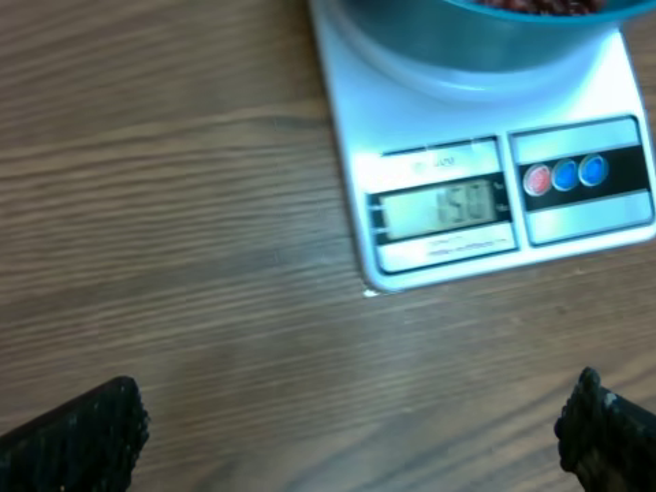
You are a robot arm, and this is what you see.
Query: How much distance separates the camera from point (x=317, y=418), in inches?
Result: 8.1 in.
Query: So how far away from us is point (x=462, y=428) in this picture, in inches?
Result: 8.1 in.
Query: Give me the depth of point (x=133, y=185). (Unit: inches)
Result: 8.7 in.
